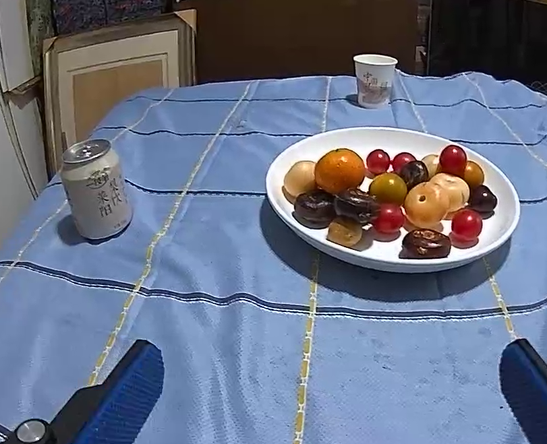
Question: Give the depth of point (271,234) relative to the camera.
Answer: 15.7 inches.

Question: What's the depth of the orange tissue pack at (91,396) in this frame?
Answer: I can't spot any orange tissue pack.

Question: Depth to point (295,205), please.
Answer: 15.2 inches.

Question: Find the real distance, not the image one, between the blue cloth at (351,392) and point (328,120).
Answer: 18.5 inches.

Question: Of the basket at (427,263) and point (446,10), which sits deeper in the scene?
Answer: I don't see any basket in this image.

